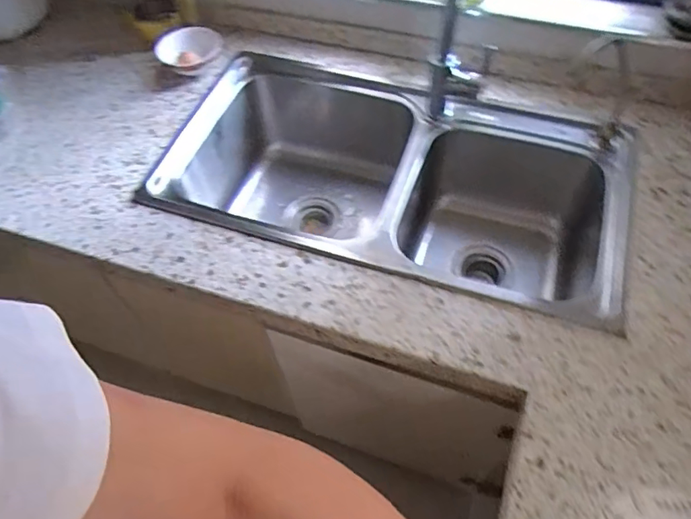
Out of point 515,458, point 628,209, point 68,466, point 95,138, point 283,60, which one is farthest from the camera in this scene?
point 283,60

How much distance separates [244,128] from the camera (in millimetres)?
1030

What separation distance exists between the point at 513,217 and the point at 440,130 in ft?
0.77

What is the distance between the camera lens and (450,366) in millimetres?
655

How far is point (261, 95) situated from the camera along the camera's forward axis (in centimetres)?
101.5

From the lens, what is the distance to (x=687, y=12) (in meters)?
0.83

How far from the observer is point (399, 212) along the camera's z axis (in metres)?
0.82

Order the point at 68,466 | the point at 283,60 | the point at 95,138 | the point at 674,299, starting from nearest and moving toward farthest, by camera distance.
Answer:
the point at 68,466
the point at 674,299
the point at 95,138
the point at 283,60

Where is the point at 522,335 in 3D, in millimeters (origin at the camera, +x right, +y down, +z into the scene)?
(228, 97, 664)

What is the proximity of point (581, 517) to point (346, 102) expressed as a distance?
2.546 feet

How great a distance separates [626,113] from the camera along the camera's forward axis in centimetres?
85.7

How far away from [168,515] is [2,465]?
0.325 feet

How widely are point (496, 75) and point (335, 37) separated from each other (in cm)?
32.4

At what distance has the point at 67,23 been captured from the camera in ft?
3.30

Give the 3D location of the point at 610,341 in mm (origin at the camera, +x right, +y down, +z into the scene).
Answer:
(341, 105, 663)

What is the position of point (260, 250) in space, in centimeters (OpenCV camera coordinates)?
(-12.5, -1.3, 75.8)

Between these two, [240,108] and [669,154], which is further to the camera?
[240,108]

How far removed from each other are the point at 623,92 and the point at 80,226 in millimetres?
929

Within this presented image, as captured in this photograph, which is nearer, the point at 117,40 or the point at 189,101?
the point at 189,101

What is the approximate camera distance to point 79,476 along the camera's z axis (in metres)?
0.21

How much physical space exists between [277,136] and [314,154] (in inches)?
3.44

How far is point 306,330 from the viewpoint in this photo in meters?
0.72

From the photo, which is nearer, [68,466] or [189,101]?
[68,466]
